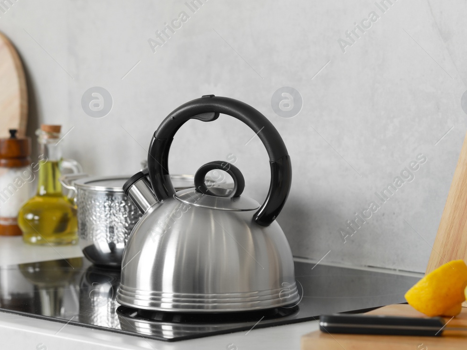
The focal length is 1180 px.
Estimate the true distance between the stainless steel pot at (x=108, y=215) and the olive oil bottle at (x=49, y=198).
(A) 0.8 feet (B) 1.4 feet
Answer: (A)
Estimate the true distance between the surface at (x=17, y=77) and the stainless steel kettle at (x=207, y=229).
(A) 5.6 feet (B) 2.7 feet
Answer: (B)
Estimate the true distance between the surface at (x=43, y=230) and the pepper grinder at (x=12, y=181).
(A) 0.5 feet (B) 0.2 feet (C) 0.1 feet (D) 0.3 feet
Answer: (A)
Estimate the true distance between the surface at (x=371, y=141) and the surface at (x=135, y=30).
(A) 2.5 feet (B) 1.5 feet
Answer: (B)
Which lies at a shorter distance from the camera: the stainless steel kettle at (x=207, y=229) or the pepper grinder at (x=12, y=181)?
(A) the stainless steel kettle (B) the pepper grinder
Answer: (A)
What depth does the camera see the olive oil bottle at (x=49, y=198) at?
(A) 10.5 feet (B) 3.2 feet (C) 5.8 feet
Answer: (C)
How far back from the lens is the stainless steel pot at (x=108, y=215)?
(A) 2.3 feet (B) 1.5 feet (C) 3.4 feet (D) 5.1 feet
Answer: (D)
Is the surface at (x=135, y=30) or is the surface at (x=371, y=141) the farther one from the camera?
(A) the surface at (x=371, y=141) (B) the surface at (x=135, y=30)
Answer: (B)
